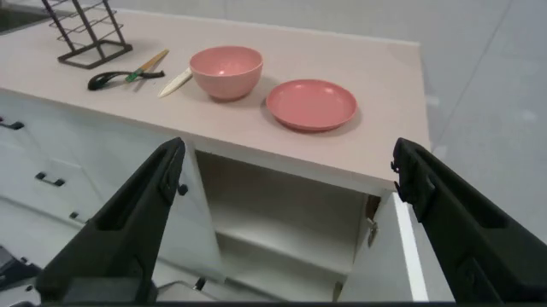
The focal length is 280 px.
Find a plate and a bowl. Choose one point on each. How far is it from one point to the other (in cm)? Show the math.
Plate: at (312, 105), depth ≈ 54.3 cm
Bowl: at (225, 65), depth ≈ 58.7 cm
Difference in the image plane ≈ 20.0 cm
Depth difference = 58.7 − 54.3 = 4.4 cm
Total distance = √(difference in the image plane² + depth difference²) = √(20.0² + 4.4²) = 20.5 cm
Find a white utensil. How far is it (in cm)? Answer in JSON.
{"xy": [179, 80], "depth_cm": 59.9}
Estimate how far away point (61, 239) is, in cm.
119.9
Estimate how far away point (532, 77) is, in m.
0.750
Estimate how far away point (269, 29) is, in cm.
84.6
